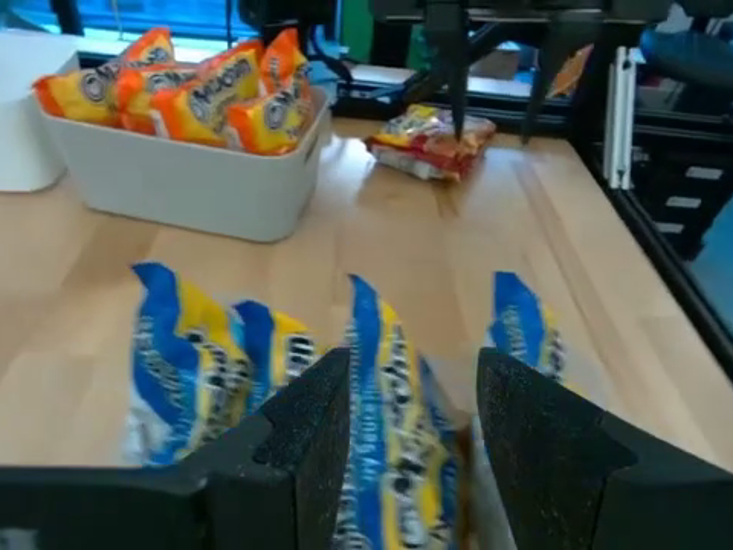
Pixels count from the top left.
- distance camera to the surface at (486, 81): 0.66 metres
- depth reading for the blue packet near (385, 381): 0.19 metres
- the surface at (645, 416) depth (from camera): 0.31 metres
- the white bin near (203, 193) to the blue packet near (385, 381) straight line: 0.24 metres
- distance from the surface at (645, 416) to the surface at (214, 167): 0.33 metres
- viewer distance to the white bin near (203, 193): 0.37 metres
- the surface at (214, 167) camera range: 0.35 metres
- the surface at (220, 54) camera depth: 0.39 metres
